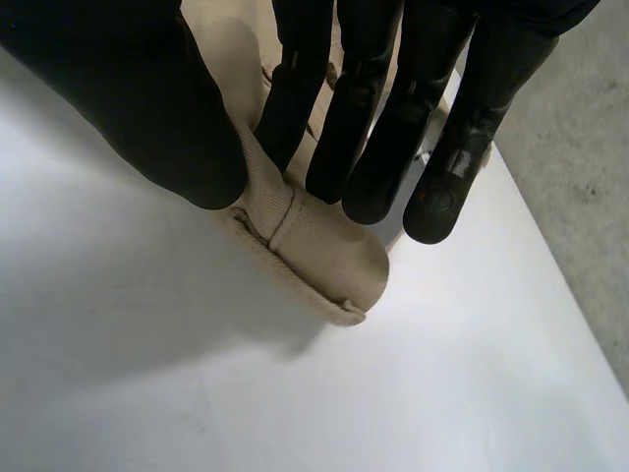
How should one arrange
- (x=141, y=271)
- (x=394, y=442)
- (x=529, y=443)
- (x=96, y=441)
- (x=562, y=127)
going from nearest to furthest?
(x=96, y=441) < (x=141, y=271) < (x=394, y=442) < (x=529, y=443) < (x=562, y=127)

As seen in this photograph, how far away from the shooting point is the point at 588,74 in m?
0.507

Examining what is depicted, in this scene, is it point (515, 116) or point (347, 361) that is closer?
point (347, 361)

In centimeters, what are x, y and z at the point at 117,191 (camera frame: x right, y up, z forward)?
(-7.5, 1.6, 14.8)

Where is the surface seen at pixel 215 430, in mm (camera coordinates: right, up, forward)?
(-33, -69, 134)

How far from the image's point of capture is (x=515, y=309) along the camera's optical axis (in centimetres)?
35.3

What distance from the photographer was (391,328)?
0.723 ft

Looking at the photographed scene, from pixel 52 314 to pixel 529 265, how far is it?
1.506 ft

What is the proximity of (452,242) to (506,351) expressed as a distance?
0.095m

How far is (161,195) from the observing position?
0.525ft

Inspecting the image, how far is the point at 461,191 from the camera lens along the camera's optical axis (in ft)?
0.387

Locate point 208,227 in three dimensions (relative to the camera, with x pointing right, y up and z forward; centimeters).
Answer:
(-4.4, 0.2, 16.8)

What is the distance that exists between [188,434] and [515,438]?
0.232 m

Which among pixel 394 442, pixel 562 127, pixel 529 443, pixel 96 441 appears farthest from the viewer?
pixel 562 127

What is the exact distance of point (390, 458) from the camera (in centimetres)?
18.0

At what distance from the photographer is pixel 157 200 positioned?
0.518 ft

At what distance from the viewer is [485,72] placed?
10.8 cm

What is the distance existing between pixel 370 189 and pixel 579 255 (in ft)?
1.710

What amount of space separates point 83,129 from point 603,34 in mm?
619

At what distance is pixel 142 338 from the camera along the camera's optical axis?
0.431ft

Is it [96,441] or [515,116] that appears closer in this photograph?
[96,441]

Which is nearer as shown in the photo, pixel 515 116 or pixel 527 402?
pixel 527 402

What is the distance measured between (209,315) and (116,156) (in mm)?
73
